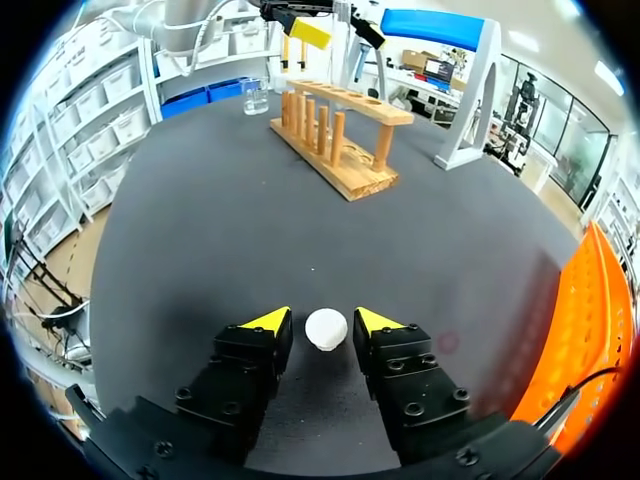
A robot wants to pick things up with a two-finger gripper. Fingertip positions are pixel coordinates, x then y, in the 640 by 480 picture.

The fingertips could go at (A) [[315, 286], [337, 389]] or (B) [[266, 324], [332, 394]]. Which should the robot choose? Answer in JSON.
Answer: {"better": "A", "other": "slips"}

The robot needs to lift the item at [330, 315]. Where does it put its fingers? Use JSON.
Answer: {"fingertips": [[291, 329], [360, 339]]}

